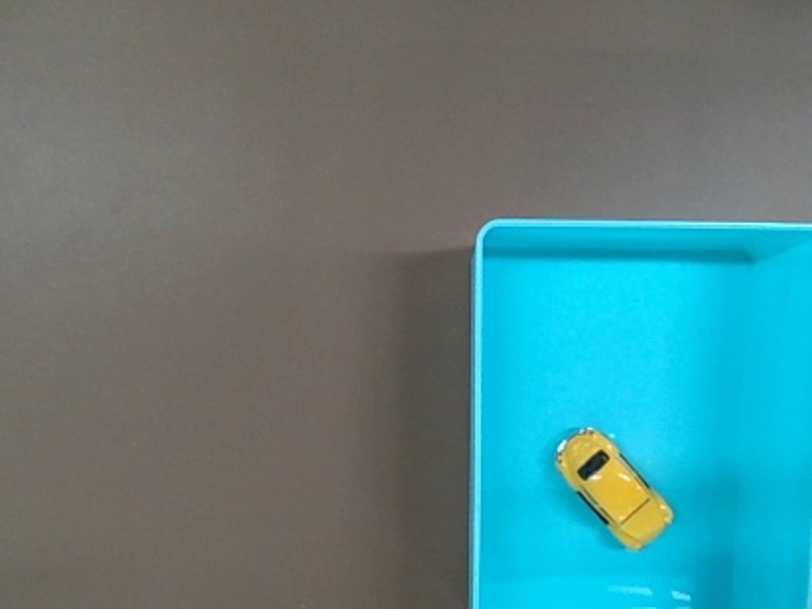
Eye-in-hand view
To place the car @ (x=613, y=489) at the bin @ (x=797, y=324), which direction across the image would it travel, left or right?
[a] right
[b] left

a

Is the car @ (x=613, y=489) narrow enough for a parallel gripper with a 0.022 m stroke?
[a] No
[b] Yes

a

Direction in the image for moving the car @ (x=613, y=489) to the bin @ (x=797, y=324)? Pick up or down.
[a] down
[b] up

b

